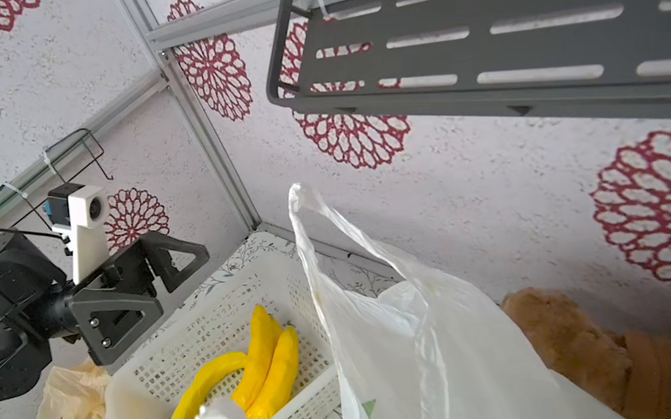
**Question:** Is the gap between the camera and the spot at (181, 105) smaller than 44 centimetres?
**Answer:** No.

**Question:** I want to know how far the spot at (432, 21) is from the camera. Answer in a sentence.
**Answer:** Its depth is about 39.0 centimetres.

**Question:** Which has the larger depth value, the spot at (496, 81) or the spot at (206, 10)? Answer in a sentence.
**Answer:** The spot at (206, 10) is further away.

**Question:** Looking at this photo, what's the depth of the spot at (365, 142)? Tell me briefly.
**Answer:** 62.1 centimetres from the camera.

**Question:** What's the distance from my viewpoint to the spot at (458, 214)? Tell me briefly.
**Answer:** Estimated at 59.7 centimetres.

